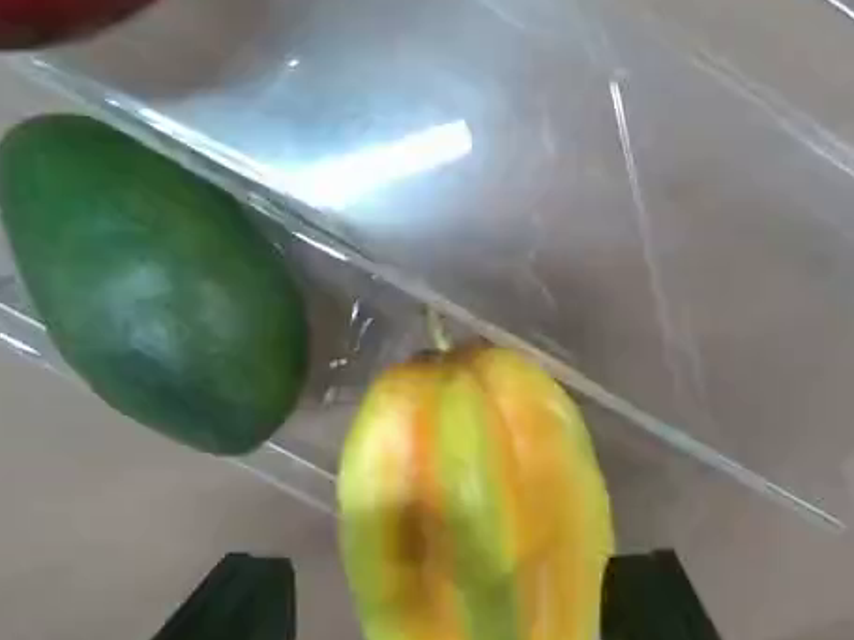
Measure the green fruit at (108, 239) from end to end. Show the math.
Real span ~ 9.6 cm
Edges: (5, 136), (286, 417)
Span in the image = sqrt((286 - 5)**2 + (417 - 136)**2) = 397 px
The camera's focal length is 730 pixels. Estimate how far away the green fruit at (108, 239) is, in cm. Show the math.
Distance = focal length * real span / span in the image = 730 * 9.6 / 397 = 17.7 cm
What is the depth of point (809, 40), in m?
0.249
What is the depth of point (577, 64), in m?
0.243
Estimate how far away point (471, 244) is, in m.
0.250
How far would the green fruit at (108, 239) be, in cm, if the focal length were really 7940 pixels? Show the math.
Distance = focal length * real span / span in the image = 7940 * 9.6 / 397 = 192.0 cm
